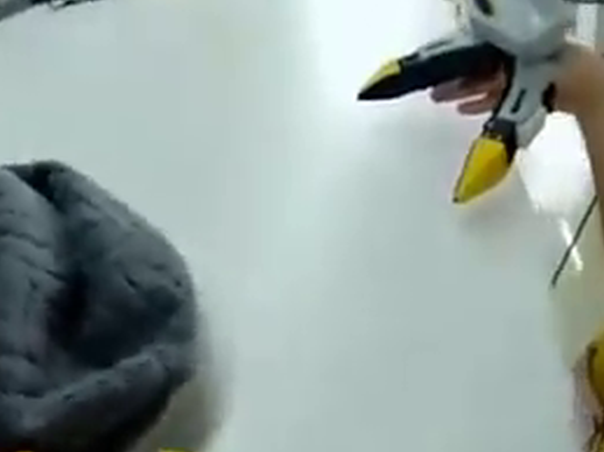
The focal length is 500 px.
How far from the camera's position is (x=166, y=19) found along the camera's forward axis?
0.837 meters

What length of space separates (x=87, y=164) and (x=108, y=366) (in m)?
0.271

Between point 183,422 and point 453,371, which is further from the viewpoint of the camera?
point 453,371

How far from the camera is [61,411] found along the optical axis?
0.144m

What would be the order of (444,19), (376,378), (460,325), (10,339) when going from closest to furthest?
1. (10,339)
2. (376,378)
3. (460,325)
4. (444,19)

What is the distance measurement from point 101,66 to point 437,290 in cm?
55.8

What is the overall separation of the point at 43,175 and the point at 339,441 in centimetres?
21.3

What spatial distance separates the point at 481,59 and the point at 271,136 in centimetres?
20.3

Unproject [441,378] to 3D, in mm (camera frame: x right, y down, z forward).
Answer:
(76, 74, 235)

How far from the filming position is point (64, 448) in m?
0.142

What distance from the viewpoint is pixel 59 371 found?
16.0 cm

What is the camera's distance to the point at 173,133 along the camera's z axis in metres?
0.439

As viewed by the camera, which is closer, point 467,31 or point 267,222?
point 267,222

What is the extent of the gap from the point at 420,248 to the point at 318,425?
0.143 m

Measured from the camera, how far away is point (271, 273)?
0.291 meters

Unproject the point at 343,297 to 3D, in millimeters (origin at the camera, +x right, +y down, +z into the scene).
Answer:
(25, 39, 278)

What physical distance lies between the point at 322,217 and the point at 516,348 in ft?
0.515

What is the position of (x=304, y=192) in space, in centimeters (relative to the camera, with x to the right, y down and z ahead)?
(0.2, -2.4, 36.1)

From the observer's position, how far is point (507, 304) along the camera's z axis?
275mm

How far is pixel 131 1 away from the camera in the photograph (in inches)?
41.55

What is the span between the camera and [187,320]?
0.646 ft

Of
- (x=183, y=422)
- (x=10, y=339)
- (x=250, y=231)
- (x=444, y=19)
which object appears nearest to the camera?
(x=10, y=339)

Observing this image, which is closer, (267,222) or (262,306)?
(262,306)
